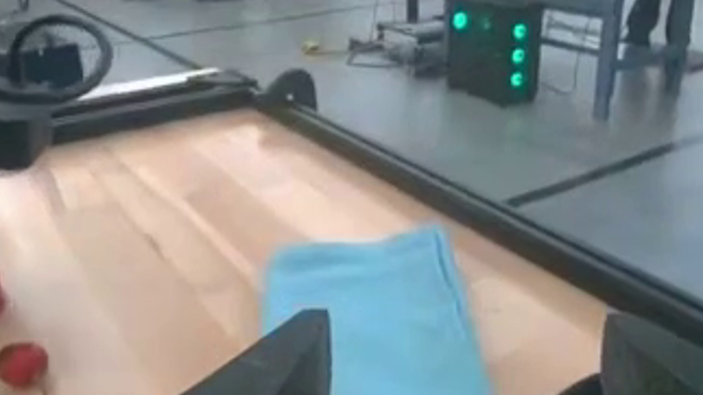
From where the picture was taken, pixel (540, 361) is about 37.1 cm away.
In camera coordinates, pixel (302, 188) has a depth of 60.5 cm.
The photo places pixel (669, 382) at a depth of 8.1 cm.
Between pixel (140, 339) and pixel (664, 145), the one that lies farther from the camera is pixel (664, 145).
In camera coordinates, pixel (400, 42) has a depth of 416.2 cm.
Pixel (169, 328) sits 41.6 cm from the camera.
